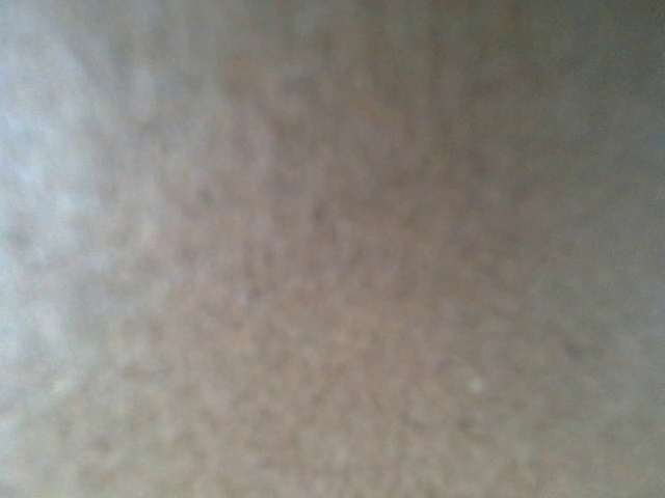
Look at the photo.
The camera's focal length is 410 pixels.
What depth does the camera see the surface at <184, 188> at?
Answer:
17 mm
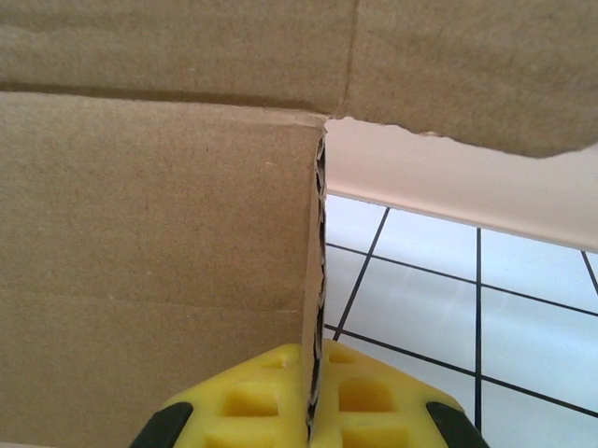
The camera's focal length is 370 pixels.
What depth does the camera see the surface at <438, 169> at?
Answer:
426 mm
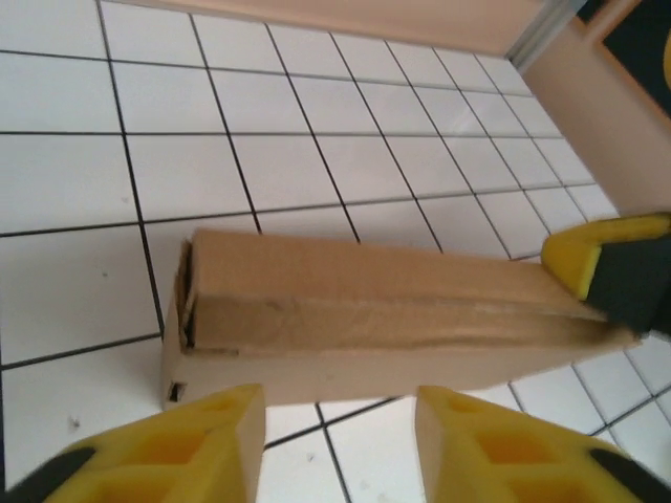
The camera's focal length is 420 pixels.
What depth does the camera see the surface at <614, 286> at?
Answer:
222 mm
